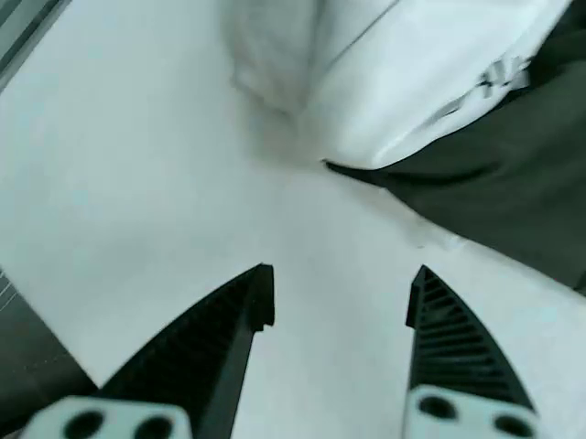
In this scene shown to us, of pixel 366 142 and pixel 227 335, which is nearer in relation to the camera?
pixel 227 335

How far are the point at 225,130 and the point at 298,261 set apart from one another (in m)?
0.09

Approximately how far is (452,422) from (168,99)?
25.0 centimetres

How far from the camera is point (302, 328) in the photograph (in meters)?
0.23

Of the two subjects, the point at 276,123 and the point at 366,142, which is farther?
the point at 276,123

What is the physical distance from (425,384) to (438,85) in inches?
5.36

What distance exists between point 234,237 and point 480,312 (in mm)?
142

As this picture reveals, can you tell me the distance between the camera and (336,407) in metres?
0.23

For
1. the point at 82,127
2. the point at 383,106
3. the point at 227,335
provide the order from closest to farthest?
the point at 227,335 → the point at 383,106 → the point at 82,127

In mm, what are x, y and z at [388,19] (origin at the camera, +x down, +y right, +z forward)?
(-80, 38, 165)

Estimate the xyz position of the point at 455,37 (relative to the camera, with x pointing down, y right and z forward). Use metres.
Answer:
(-0.075, 0.067, 0.171)

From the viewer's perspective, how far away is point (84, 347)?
10.31 inches

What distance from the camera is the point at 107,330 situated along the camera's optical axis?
0.853 ft

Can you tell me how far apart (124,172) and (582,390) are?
0.28 meters

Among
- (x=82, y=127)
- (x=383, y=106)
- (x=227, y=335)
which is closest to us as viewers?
(x=227, y=335)

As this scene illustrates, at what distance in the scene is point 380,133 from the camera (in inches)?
7.11

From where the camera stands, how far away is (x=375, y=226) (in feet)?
0.76

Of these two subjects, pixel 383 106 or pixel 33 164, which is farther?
pixel 33 164

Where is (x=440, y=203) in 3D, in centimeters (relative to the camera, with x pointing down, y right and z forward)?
(-0.8, 7.3, 20.3)

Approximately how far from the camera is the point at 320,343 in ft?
0.76

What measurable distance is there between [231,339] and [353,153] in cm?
11.2

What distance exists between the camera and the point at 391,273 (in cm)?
22.8

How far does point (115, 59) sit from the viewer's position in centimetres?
27.8
